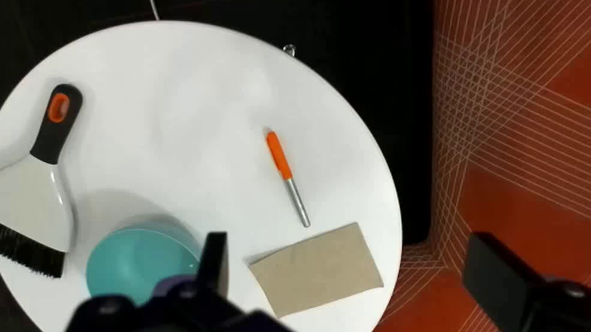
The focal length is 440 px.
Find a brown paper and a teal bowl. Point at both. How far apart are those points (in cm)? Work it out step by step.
Brown paper: pixel (318, 272), depth ≈ 63.6 cm
Teal bowl: pixel (130, 261), depth ≈ 64.1 cm
Offset in the image plane ≈ 27.4 cm
Depth offset = 64.1 − 63.6 = 0.5 cm
Total distance = √(offset in the image plane² + depth offset²) = √(27.4² + 0.5²) = 27.4 cm
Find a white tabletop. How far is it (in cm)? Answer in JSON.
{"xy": [192, 95], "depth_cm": 54.1}
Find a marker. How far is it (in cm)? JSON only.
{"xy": [287, 176], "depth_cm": 57.1}
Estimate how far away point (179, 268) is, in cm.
64.3
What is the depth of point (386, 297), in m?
0.65
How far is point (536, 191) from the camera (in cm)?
84.1
